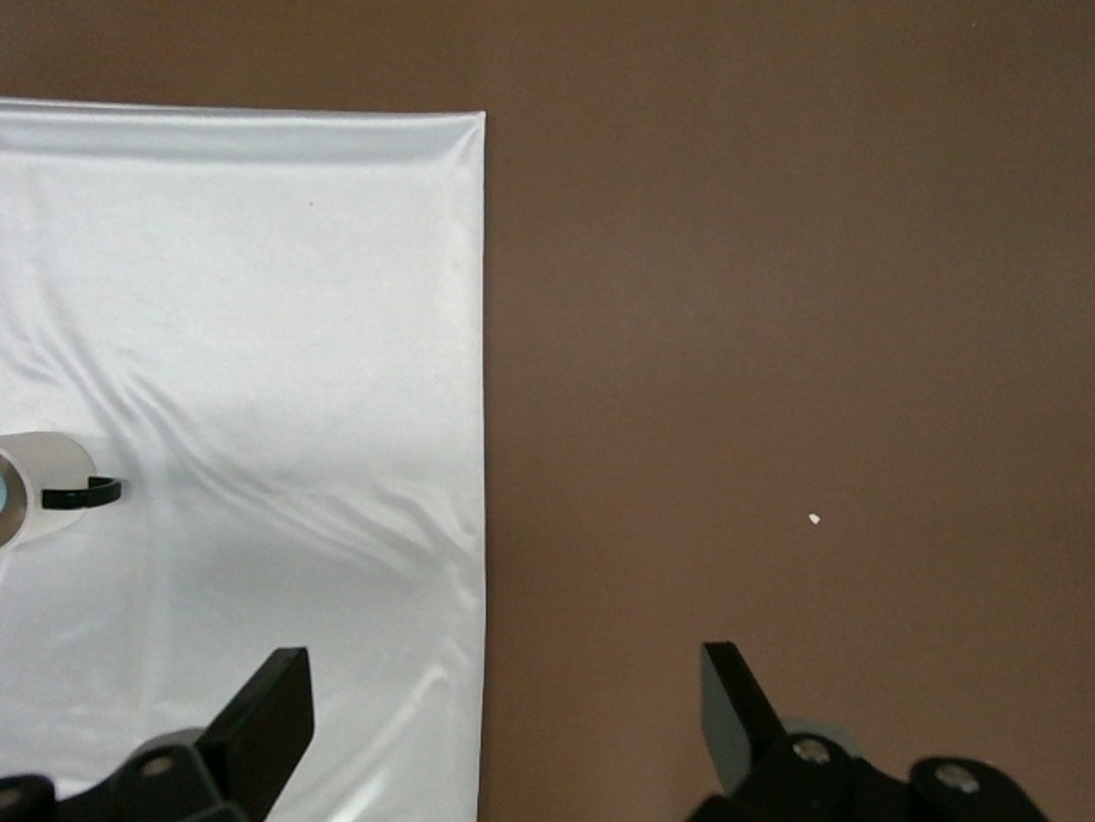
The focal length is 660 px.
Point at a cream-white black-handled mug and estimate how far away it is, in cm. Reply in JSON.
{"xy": [52, 483], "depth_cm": 52.2}
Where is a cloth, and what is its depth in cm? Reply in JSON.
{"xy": [242, 291], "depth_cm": 57.3}
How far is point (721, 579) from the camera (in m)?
0.607
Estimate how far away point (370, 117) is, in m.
0.565
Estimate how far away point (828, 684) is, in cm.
61.7
